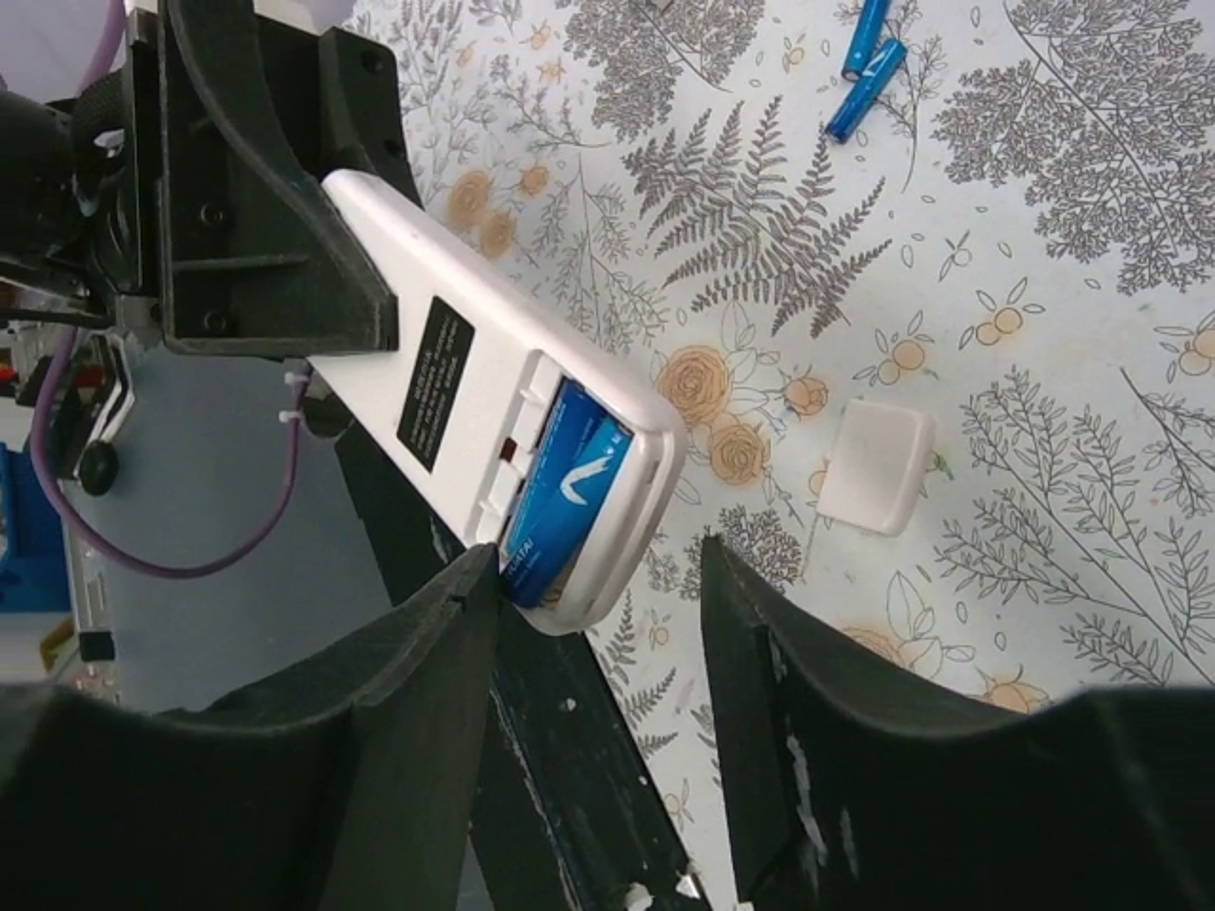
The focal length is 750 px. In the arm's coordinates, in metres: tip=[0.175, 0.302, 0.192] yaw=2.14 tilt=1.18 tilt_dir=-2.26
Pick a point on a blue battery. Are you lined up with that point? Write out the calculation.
Blue battery: at (562, 522)
Going straight down, the gripper lands at: (601, 559)
Gap right in the image ≈ -0.002 m
Gap up in the image ≈ 0.007 m
Image right, in the arm's axes = (cos(yaw), sin(yaw)) = (cos(2.14), sin(2.14)) = (-0.539, 0.842)
Image up, in the arm's axes = (-sin(yaw), cos(yaw)) = (-0.842, -0.539)
Move = gap right * image right + gap up * image up = -0.002 * (-0.539, 0.842) + 0.007 * (-0.842, -0.539) = (-0.005, -0.005) m
Target = tip + move = (0.175, 0.302) + (-0.005, -0.005) = (0.170, 0.297) m
Distance to move = sqrt((-0.005)^2 + (-0.005)^2) = 0.007 m
Lined up (within 0.02 m)? 0.007 < 0.02, so yes
